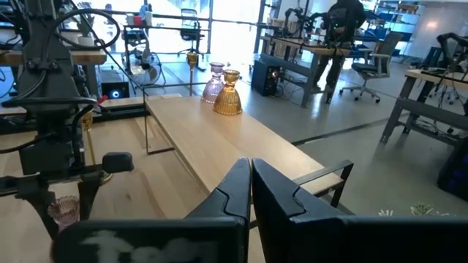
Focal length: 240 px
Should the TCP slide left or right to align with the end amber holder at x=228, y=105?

left

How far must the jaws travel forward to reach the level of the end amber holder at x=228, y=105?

41.9 centimetres

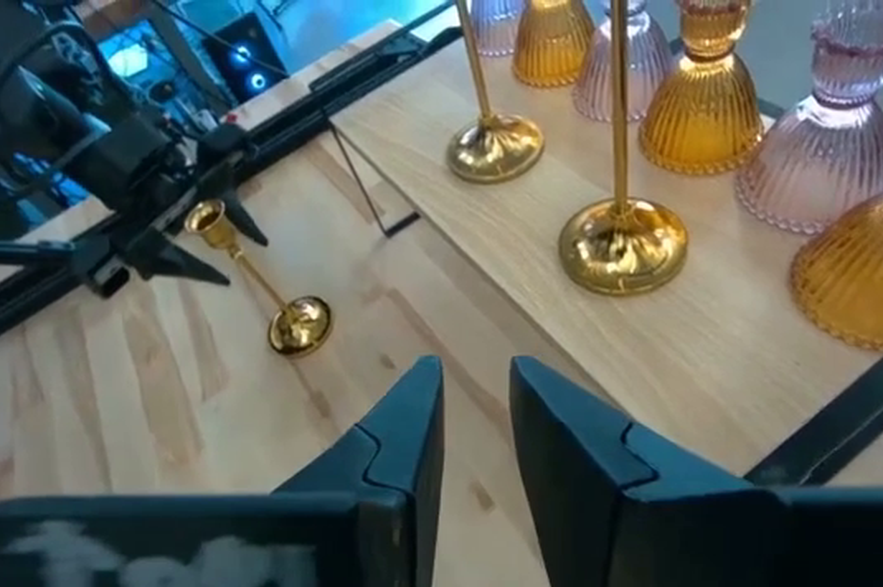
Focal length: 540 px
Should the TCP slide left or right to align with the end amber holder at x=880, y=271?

right

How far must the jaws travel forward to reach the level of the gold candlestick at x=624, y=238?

17.5 centimetres

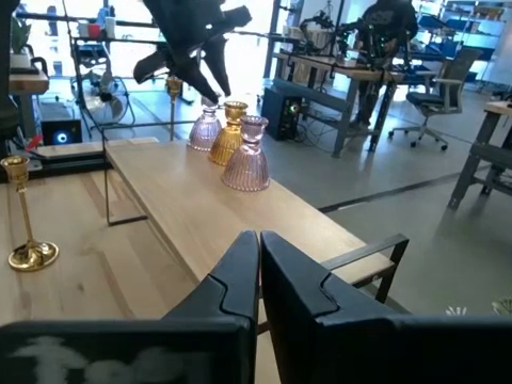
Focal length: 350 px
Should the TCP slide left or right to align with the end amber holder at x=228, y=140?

left

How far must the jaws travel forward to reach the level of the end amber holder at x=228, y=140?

42.8 centimetres

